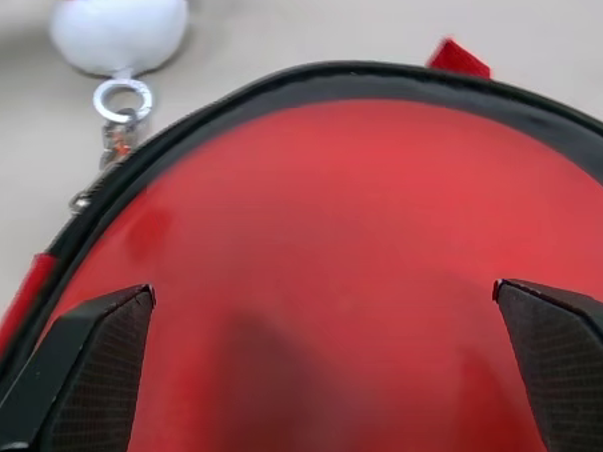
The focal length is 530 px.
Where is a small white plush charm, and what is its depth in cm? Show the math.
Location: (122, 10)
Edge pixels: (55, 7), (187, 7)
Apparent size = 187 - 55 = 132 px
Real size ≈ 5.5 cm
Depth = focal length × real size / apparent size = 530 × 5.5 / 132 = 22.1 cm
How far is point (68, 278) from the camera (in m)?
0.12
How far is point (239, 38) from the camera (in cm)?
25.0
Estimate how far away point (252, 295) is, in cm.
12.4
